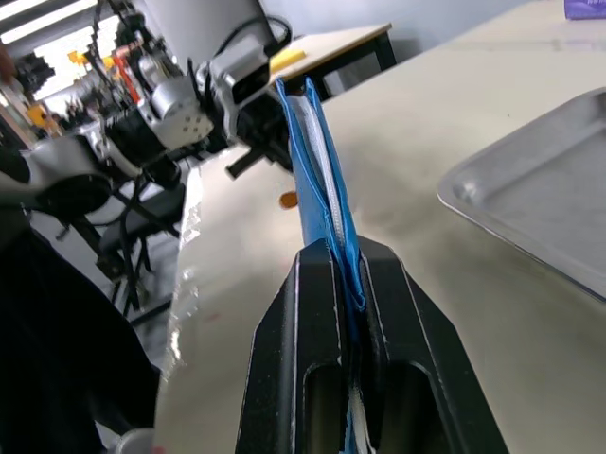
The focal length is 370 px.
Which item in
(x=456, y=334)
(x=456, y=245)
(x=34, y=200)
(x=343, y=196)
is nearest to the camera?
(x=456, y=334)

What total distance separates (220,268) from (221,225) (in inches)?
4.03

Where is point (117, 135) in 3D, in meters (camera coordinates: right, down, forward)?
(-0.194, -0.092, 0.390)

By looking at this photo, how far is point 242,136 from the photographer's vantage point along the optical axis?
0.361m

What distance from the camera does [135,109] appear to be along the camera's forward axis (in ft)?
1.293

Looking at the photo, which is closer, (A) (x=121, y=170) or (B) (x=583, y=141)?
(B) (x=583, y=141)

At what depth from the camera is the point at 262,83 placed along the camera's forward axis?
1.133 feet

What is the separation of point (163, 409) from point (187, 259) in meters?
0.204

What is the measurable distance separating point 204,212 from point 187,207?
0.252 feet

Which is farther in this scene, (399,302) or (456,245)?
(456,245)

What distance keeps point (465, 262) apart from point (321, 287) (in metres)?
0.210

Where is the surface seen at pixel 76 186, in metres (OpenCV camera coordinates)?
(-0.237, -0.038, 0.387)

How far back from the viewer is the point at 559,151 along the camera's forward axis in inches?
12.13

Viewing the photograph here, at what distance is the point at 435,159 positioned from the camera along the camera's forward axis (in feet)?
1.280

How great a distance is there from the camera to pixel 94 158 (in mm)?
396

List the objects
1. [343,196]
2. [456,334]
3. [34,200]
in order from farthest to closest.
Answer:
[34,200] > [343,196] > [456,334]

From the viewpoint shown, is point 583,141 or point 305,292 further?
point 583,141

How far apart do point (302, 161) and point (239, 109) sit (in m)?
0.252

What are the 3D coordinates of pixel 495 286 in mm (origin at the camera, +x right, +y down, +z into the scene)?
(118, 38, 224)

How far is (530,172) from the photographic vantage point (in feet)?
0.992

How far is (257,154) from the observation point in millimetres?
380

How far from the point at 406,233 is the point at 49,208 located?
1.191ft

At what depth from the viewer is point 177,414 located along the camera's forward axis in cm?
25.0
